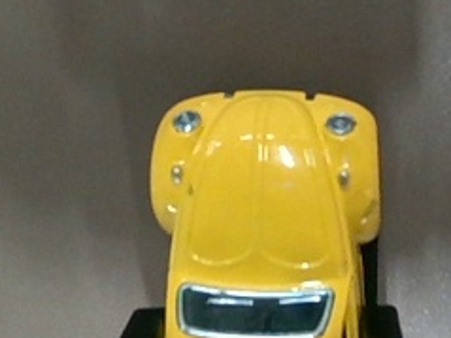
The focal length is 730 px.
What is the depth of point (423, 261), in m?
0.161
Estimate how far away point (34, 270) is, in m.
0.170
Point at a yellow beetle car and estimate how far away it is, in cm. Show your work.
Location: (265, 189)
Opposite edges: (167, 307), (359, 307)
Size in pixels = 359 - 167 = 192 px
True size ≈ 3.4 cm
Depth = focal length × true size / size in pixels = 730 × 3.4 / 192 = 12.9 cm
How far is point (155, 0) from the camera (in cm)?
15.6
